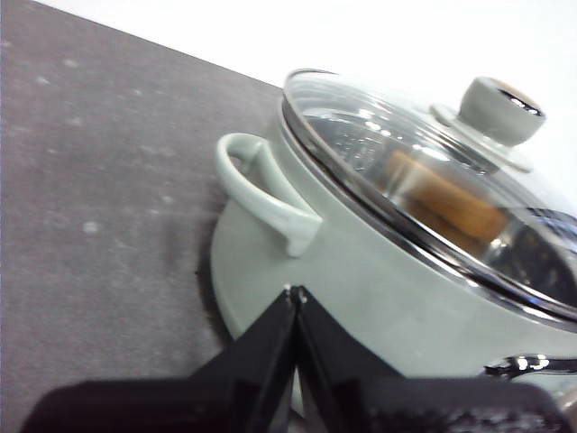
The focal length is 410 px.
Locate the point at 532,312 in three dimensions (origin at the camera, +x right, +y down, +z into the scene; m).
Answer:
(0.097, 0.039, 0.169)

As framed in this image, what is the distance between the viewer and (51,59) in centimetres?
46.5

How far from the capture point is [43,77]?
0.426m

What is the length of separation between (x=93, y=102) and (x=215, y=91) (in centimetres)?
21.2

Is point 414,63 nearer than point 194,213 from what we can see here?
No

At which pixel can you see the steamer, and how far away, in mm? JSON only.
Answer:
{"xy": [361, 279], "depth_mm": 180}

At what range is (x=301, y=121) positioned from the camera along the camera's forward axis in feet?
0.672

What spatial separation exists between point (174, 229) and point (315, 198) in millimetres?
174

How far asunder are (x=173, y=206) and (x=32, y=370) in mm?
172

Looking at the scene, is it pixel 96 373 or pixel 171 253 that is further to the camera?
pixel 171 253

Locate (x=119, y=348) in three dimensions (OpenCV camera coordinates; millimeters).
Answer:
(-97, 73, 227)

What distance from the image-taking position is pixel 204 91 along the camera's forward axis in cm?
58.6

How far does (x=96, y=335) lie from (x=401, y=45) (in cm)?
74.3

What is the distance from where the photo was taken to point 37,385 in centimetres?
19.4

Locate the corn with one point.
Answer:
(448, 198)

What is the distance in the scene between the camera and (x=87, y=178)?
0.328m

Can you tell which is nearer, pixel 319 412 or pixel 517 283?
pixel 319 412

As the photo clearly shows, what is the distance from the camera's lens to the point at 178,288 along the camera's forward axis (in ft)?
0.913

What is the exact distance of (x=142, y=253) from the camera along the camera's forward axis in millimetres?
289
